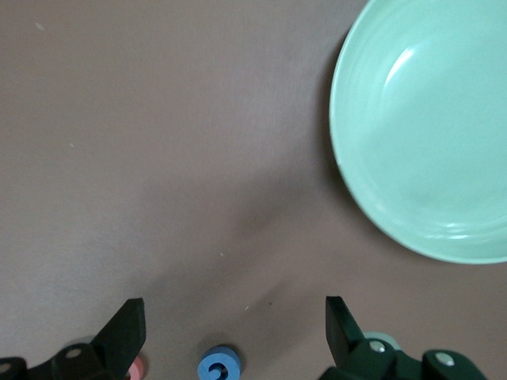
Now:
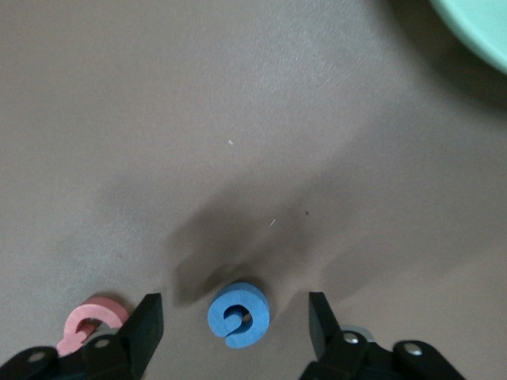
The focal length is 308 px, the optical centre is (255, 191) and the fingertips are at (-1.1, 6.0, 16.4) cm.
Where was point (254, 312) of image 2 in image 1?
[230, 368]
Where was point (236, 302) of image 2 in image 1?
[217, 361]
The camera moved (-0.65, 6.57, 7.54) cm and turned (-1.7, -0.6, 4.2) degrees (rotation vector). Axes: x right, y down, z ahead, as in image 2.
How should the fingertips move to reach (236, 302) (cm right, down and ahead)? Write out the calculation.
Same point in image 1: (217, 361)
Lens distortion: small
With the camera's turn undone = (217, 361) rotated by (1.7, 0.6, -4.2) degrees = (233, 351)
Parallax in y = 351 - 302 = 49 px
Pixels from centre = 351 - 191 = 160 px
Depth = (focal length * move down - pixels from centre * move ahead) / parallax = (308 * 6.57 - 160 * 7.54) / 49 = (2023.56 - 1206.4) / 49 = 817.16 / 49 = 16.7 cm
Right of the camera = (x - centre x) * depth / focal length = (236 - 255) * 16.7 / 308 = -1.0 cm
Down from the camera = (y - centre y) * depth / focal length = (302 - 191) * 16.7 / 308 = 6.0 cm
From the fingertips = (right, down, depth) - fingertips = (-1.0, 6.0, 16.7) - (-1.1, 6.0, 16.4) = (0.1, 0.0, 0.3) cm
Would closing now pinch that exact spot? yes
